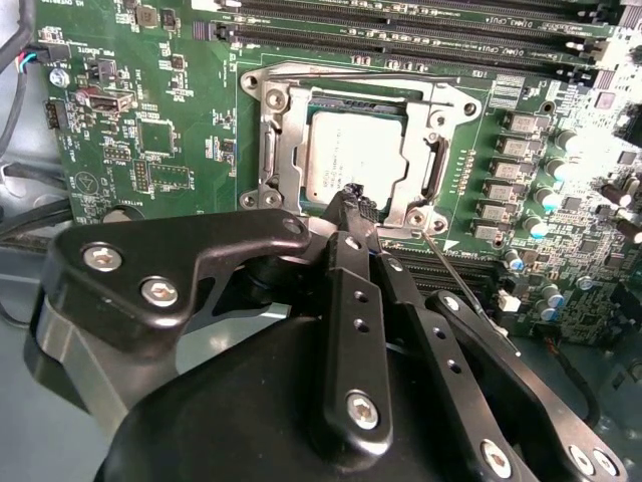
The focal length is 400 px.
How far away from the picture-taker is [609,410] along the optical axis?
0.597 ft

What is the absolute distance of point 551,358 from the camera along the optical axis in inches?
8.39

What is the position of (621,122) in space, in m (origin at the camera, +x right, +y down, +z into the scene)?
(0.127, -0.049, 0.166)

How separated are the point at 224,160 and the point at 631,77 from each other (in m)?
0.175

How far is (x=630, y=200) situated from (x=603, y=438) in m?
0.106

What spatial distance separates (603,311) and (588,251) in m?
0.042

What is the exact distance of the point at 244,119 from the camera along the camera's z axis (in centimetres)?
17.9

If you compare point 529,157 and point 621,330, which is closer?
point 529,157

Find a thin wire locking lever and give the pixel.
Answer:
[456, 276]

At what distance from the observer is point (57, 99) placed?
180mm

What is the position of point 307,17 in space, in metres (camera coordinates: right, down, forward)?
(-0.005, -0.087, 0.155)

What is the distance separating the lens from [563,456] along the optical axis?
0.247 feet

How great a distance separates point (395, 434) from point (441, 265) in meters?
0.147

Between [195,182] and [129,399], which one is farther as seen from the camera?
[195,182]

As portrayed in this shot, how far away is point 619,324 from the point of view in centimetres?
21.0

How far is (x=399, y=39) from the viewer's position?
15.6cm

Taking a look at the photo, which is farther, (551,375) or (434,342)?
(551,375)

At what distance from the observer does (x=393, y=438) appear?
2.68 inches
